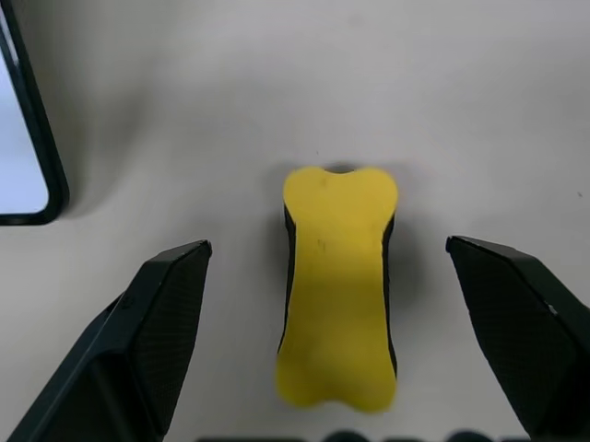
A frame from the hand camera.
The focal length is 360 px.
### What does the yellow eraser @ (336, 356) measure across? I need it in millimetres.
Something like 28 mm.

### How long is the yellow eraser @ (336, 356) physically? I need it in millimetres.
About 63 mm.

